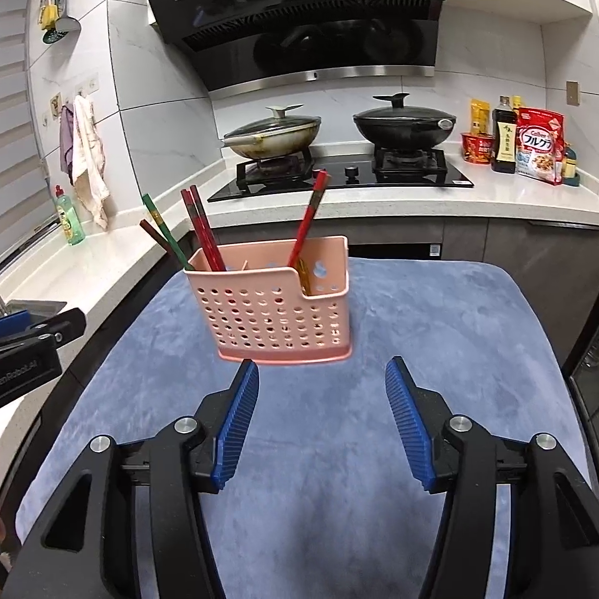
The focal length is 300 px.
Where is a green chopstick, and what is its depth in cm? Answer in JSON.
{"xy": [147, 199], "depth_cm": 27.8}
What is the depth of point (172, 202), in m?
0.881
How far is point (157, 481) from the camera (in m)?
0.053
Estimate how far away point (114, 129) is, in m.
0.618
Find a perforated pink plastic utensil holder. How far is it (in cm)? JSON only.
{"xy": [259, 314], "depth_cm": 34.4}
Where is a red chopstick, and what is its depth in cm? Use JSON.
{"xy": [321, 182], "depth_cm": 29.4}
